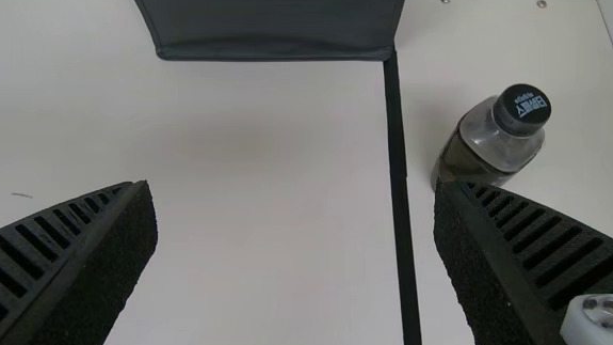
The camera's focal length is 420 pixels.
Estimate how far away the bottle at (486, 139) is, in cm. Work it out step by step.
Real span ≈ 6.6 cm
Edge pixels: (463, 116), (518, 171)
Span in pixels = √((518 − 463)² + (171 − 116)²) = 78 px
Distance = focal length × real span / span in pixels = 420 × 6.6 / 78 = 35.5 cm
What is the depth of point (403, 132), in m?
0.495
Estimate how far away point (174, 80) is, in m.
0.513
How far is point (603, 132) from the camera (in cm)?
50.8
